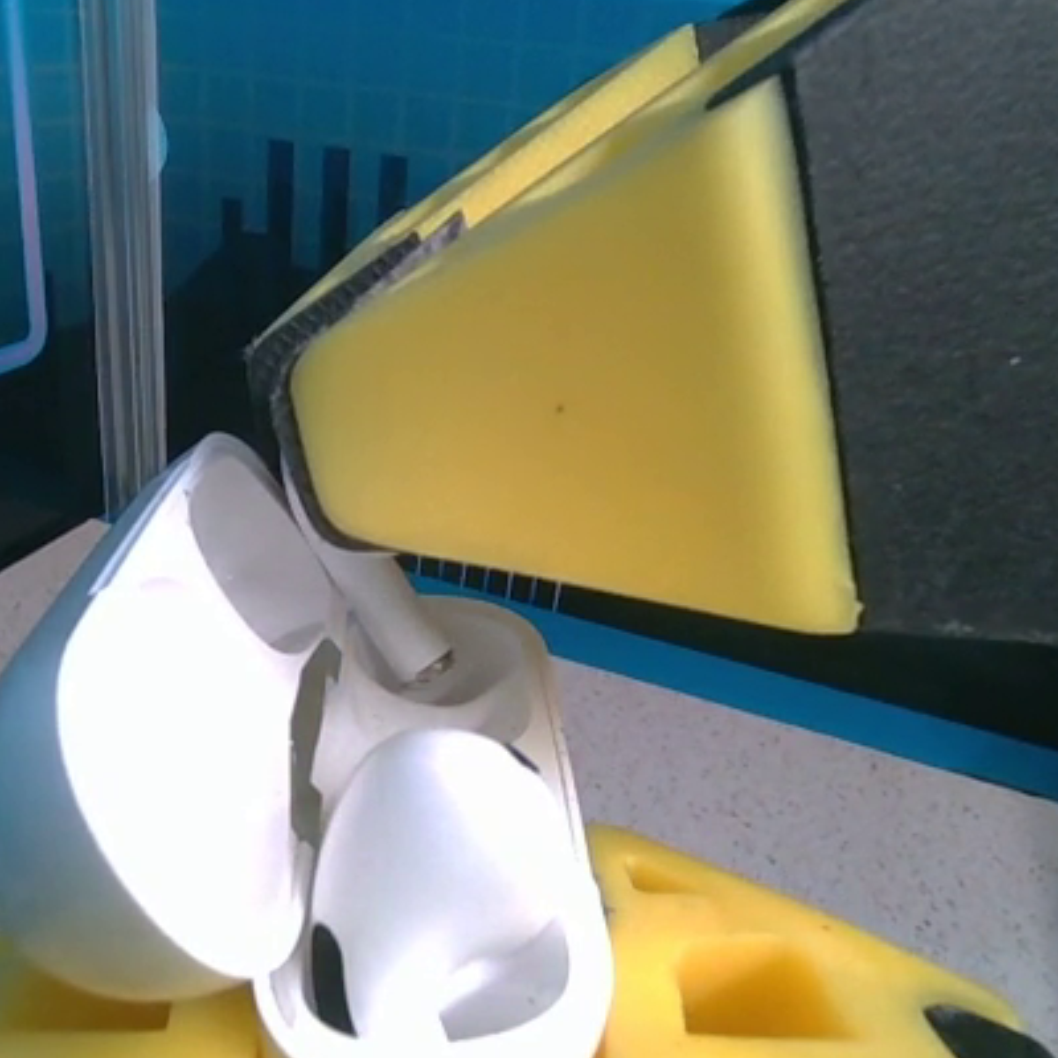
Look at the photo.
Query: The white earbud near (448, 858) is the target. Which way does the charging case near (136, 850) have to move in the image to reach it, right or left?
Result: Right
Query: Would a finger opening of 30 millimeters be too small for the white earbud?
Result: No
